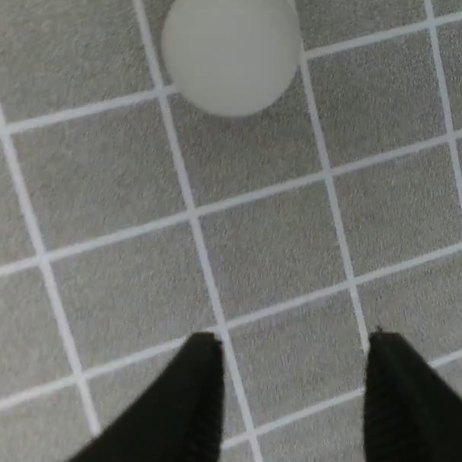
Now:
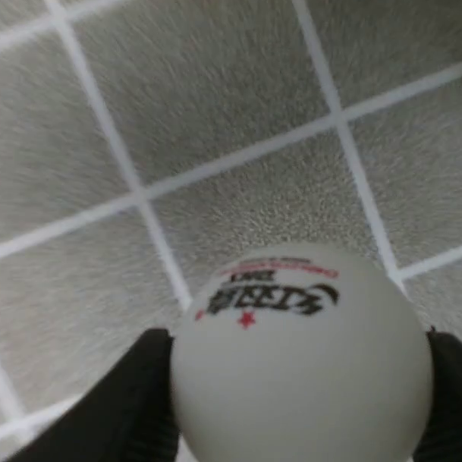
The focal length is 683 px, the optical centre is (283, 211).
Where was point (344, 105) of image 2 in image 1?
out of view
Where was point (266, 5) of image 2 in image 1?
out of view
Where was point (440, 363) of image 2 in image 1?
on the gripper
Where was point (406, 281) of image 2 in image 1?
[311, 67]
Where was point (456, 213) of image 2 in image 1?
[353, 18]
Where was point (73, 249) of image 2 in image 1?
out of view
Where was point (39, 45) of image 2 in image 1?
out of view
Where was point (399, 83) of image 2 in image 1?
out of view
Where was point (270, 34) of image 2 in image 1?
out of view
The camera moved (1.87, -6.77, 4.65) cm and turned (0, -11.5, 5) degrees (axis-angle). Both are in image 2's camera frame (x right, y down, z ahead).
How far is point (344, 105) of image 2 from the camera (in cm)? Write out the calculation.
Match in image 1: out of view, so can't triangulate
Estimated depth ~ 16.4 cm
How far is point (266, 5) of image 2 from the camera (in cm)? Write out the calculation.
Match in image 1: out of view, so can't triangulate
Estimated depth ~ 15.7 cm
